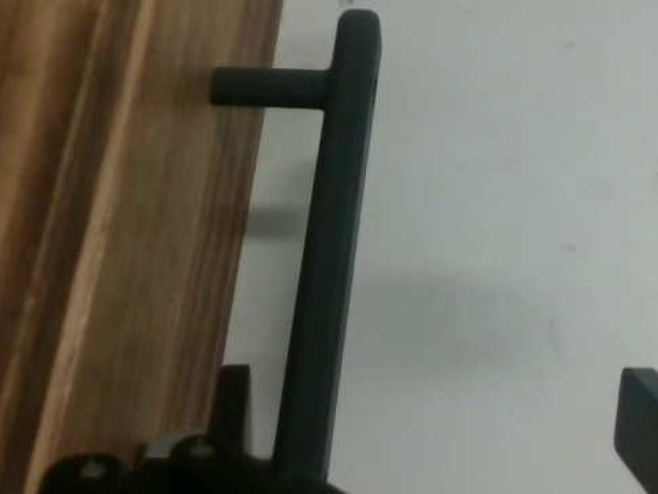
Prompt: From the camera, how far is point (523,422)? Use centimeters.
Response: 29.7

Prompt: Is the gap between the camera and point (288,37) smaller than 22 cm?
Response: nope

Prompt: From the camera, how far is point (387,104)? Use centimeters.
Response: 35.2

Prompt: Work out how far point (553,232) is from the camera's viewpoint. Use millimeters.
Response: 318

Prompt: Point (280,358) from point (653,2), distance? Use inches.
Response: 8.1

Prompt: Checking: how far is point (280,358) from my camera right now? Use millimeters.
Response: 323

